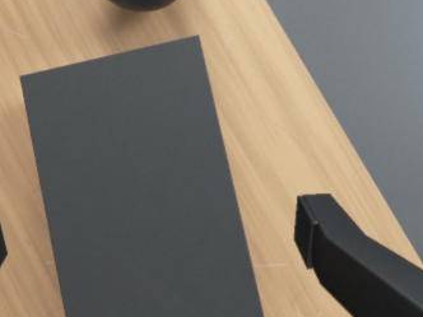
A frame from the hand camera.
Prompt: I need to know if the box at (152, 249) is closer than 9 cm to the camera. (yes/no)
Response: No

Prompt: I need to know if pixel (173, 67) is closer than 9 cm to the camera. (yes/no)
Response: No

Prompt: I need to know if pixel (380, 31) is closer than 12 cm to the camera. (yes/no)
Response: No

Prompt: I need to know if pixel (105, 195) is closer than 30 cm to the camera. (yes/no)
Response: Yes

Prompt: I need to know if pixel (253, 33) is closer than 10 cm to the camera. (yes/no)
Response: No

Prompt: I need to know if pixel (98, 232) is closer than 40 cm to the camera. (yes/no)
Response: Yes

